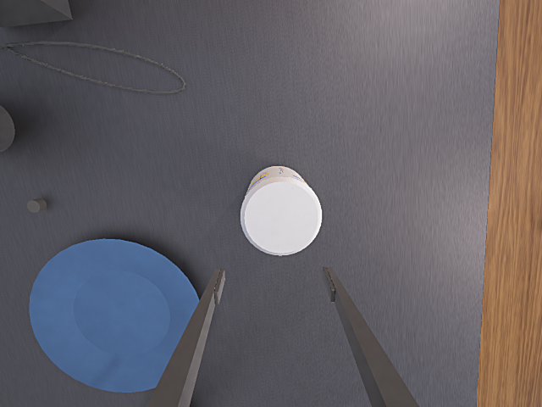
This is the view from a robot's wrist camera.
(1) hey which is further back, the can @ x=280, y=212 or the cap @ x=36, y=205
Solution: The cap is further.
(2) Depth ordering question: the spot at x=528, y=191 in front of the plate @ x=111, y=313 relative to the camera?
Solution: No
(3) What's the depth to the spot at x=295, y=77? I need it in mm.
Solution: 338mm or so.
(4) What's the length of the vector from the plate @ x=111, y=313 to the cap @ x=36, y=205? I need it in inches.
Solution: About 6.6in apart.
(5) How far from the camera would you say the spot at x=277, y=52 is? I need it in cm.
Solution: 33.2cm from the camera.
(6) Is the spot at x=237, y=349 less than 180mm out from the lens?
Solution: No
